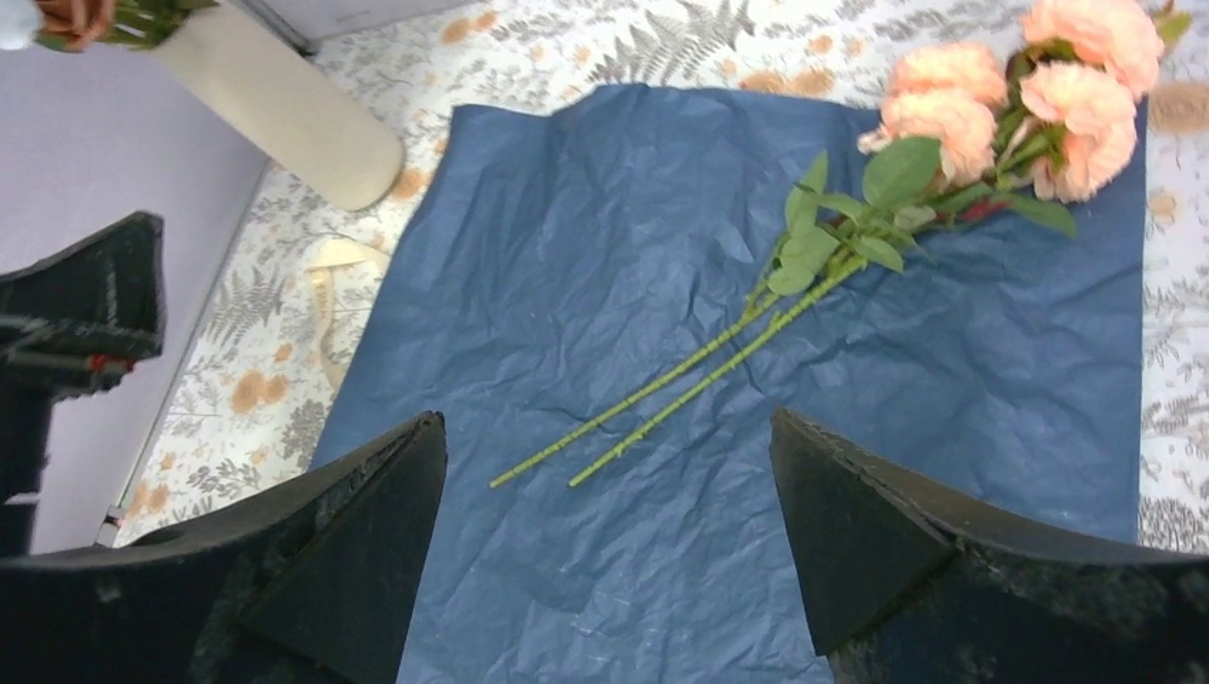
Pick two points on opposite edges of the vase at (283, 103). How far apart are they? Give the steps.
Physical size ~ 8.7 cm
Endpoints: (252, 143), (312, 67)
Size in pixels = sqrt((312 - 252)**2 + (143 - 67)**2) = 97 px
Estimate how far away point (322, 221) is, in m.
0.667
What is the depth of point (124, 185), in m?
0.700
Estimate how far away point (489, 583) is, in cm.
43.1
